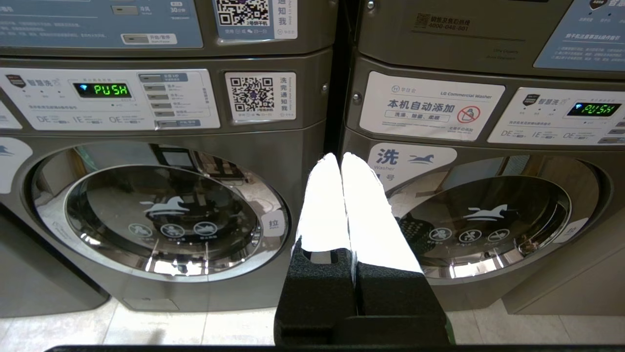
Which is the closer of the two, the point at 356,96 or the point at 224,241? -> The point at 356,96
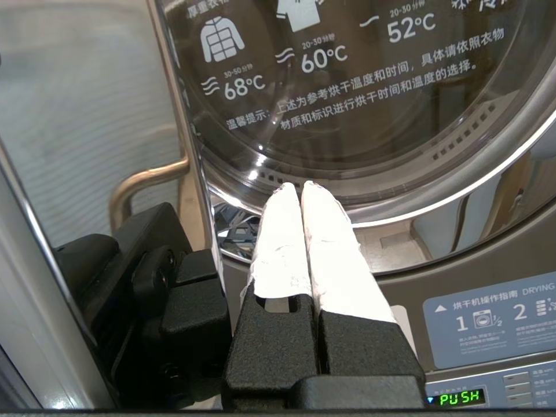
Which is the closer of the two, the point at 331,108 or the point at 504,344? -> The point at 331,108
